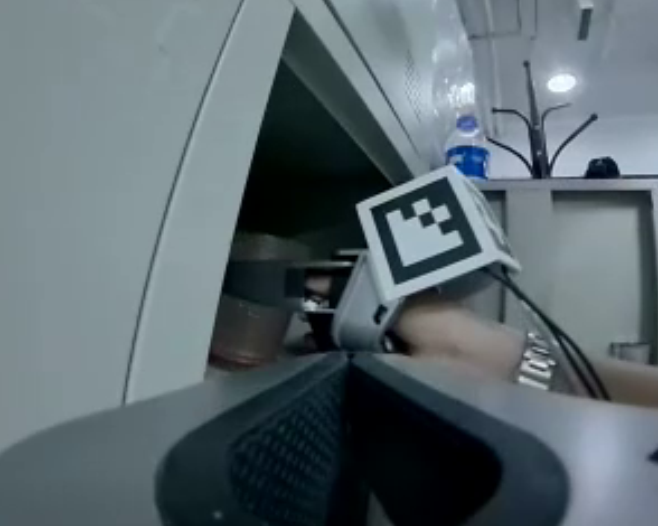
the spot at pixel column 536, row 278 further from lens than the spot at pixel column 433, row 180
Yes.
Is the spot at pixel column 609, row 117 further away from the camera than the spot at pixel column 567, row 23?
Yes.
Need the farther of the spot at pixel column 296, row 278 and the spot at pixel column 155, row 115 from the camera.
The spot at pixel column 296, row 278.
